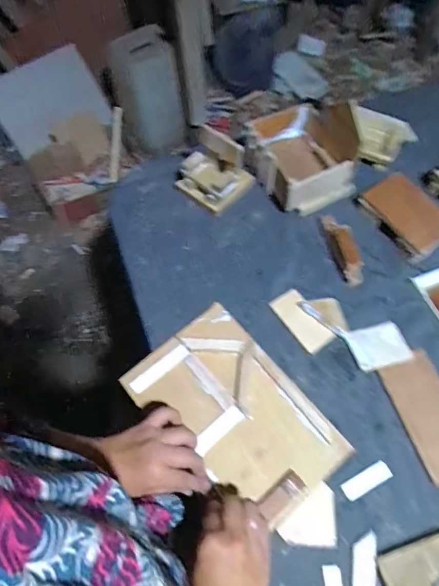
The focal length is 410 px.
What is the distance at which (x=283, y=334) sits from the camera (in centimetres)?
56.3

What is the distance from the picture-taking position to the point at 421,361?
52.9cm

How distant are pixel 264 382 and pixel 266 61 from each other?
2.202 metres

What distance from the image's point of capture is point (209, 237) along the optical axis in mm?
644

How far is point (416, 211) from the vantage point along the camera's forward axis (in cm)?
61.9

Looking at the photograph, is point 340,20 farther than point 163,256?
Yes

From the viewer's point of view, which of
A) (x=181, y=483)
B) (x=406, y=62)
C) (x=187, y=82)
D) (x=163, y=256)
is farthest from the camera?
(x=406, y=62)

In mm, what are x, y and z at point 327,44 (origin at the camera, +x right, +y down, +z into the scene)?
(586, -1340, 2206)

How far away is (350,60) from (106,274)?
173.5cm

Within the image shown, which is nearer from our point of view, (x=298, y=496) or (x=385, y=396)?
(x=298, y=496)

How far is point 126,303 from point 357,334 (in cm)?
103.8

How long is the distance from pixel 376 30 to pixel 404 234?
2.055 metres

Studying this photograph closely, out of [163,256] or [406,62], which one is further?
[406,62]

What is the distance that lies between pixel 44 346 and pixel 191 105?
1205 mm

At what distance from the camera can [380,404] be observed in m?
0.517

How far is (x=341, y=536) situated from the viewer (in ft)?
1.467

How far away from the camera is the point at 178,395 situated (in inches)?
20.34

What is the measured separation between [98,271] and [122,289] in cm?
12.3

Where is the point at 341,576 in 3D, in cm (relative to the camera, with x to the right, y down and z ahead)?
(12.9, 29.9, 43.1)

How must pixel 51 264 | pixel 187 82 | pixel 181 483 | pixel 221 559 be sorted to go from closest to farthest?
pixel 221 559, pixel 181 483, pixel 51 264, pixel 187 82

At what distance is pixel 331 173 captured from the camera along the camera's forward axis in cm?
61.0

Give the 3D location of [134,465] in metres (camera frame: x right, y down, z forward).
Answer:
(-0.087, 0.174, 0.414)

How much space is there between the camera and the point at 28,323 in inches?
58.68
